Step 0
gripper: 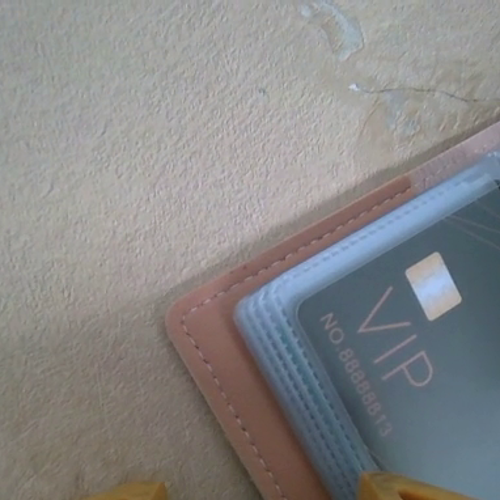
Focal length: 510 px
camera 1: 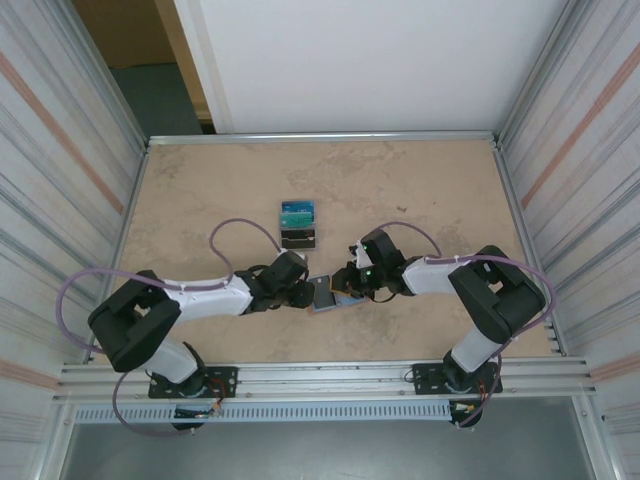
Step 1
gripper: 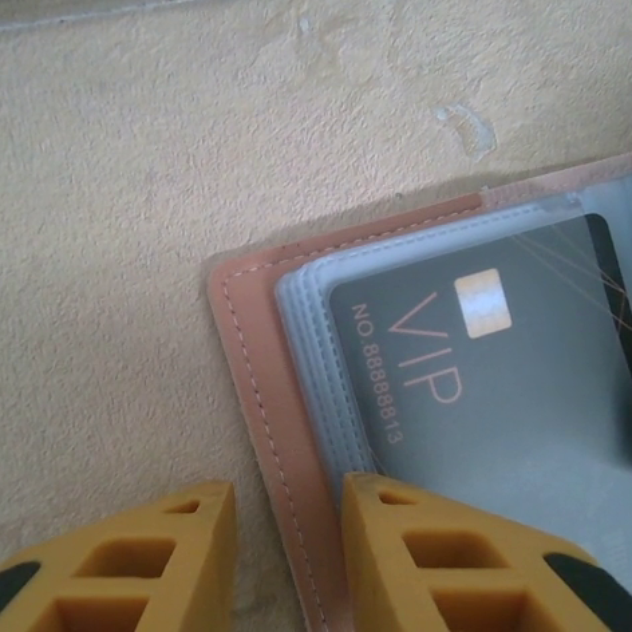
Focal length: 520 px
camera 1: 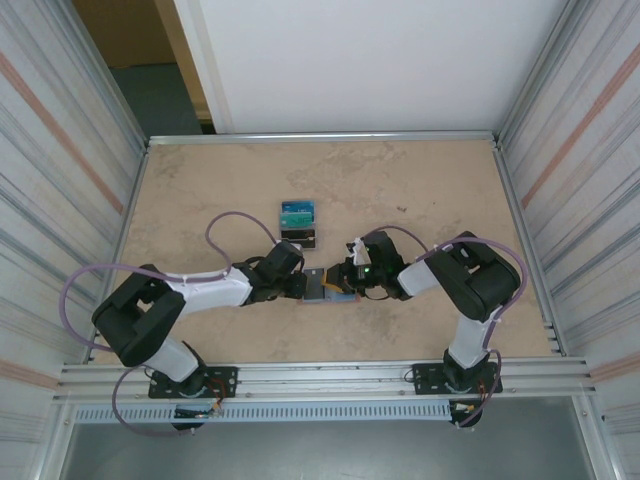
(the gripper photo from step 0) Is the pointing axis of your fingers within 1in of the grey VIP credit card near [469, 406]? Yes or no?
no
